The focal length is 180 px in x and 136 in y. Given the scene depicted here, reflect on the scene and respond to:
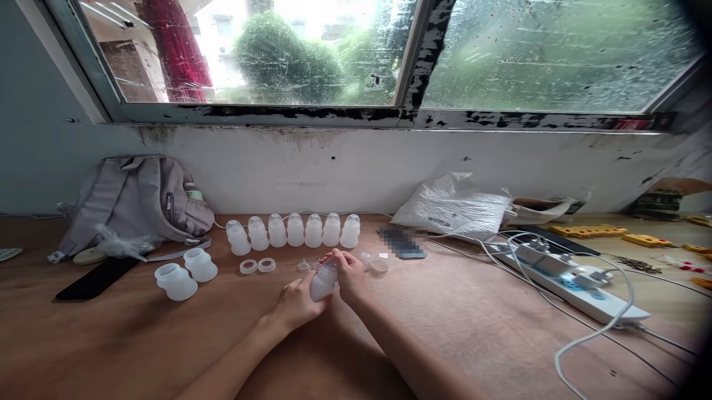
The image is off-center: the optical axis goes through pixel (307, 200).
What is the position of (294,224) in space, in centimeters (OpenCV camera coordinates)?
(-3.6, 8.8, 49.3)

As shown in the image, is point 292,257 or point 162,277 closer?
point 162,277

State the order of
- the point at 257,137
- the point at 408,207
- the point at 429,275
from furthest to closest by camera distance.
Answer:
the point at 408,207
the point at 257,137
the point at 429,275

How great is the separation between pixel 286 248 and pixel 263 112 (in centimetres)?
55.4

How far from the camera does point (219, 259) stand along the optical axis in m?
0.487

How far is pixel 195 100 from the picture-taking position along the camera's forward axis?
190.9 cm

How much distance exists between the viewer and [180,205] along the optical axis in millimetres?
540

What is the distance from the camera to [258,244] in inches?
19.70

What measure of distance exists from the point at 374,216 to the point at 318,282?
468mm

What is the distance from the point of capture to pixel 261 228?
0.478 meters

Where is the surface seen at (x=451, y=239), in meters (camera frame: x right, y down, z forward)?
(0.467, 0.169, 0.573)

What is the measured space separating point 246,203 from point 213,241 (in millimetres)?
220

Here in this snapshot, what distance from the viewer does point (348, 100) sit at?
54.0 cm

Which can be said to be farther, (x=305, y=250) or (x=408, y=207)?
(x=408, y=207)

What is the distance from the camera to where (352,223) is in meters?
0.483

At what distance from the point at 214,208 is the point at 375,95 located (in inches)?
30.73

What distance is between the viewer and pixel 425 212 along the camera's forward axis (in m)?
0.594

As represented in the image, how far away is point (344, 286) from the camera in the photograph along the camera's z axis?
30.4 cm

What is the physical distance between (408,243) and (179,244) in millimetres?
692

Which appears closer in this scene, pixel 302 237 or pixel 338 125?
pixel 302 237

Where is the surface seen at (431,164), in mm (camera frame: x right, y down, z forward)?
(433, -169, 616)

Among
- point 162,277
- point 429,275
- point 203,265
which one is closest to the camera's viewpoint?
point 162,277

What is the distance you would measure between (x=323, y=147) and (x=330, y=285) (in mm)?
503
